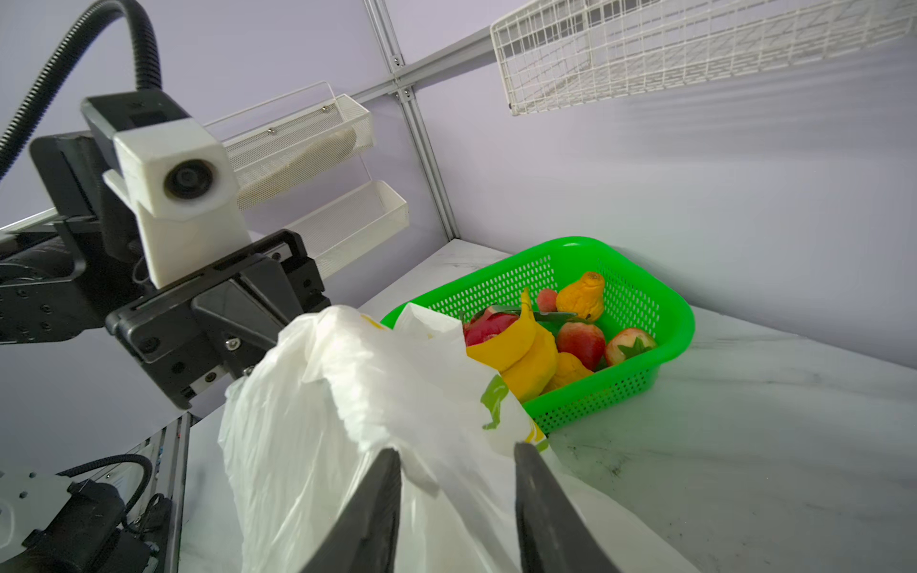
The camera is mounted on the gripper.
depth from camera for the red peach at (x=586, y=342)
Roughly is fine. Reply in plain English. About 0.41m from the camera.
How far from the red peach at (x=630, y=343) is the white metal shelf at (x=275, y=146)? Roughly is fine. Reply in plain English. It comes to 0.66m.
